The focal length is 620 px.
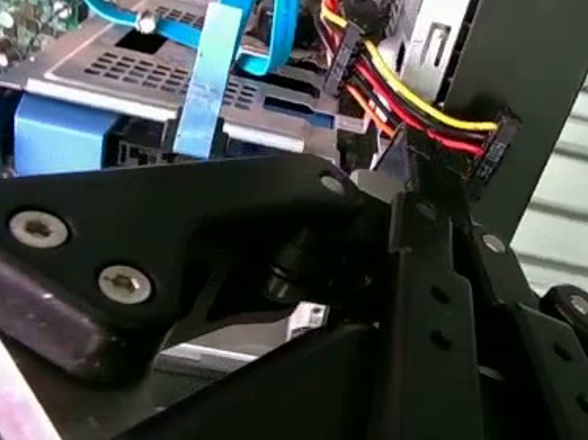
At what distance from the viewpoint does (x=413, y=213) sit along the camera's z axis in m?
0.117

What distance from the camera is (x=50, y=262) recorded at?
0.241 ft

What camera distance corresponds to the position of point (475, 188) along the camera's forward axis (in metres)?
0.166

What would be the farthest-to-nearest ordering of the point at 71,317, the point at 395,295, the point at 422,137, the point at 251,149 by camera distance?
the point at 251,149, the point at 422,137, the point at 395,295, the point at 71,317

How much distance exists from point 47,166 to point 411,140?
12.2 cm

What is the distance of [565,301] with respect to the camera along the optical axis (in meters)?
0.114

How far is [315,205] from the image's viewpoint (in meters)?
0.109

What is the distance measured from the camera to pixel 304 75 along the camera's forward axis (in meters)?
0.276

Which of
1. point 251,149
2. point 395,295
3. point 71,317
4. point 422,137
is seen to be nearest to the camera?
point 71,317

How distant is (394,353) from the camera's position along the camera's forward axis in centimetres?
7.8

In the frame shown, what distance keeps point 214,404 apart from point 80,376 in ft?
0.050

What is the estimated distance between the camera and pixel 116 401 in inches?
2.87

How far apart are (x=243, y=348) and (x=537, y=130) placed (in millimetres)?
133

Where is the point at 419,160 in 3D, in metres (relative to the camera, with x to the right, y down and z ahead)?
(0.030, -0.014, 0.146)

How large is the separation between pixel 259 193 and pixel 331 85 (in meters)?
0.083

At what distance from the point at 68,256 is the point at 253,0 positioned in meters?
0.100

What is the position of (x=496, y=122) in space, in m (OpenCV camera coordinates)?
(0.054, -0.026, 0.162)

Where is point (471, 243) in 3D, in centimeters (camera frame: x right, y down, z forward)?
(3.6, 0.5, 12.2)

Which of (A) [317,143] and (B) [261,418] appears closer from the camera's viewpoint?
(B) [261,418]

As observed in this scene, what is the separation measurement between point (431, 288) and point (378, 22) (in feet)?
0.322

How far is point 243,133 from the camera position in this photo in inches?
8.32

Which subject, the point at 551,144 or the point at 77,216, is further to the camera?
the point at 551,144

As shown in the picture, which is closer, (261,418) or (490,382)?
(261,418)
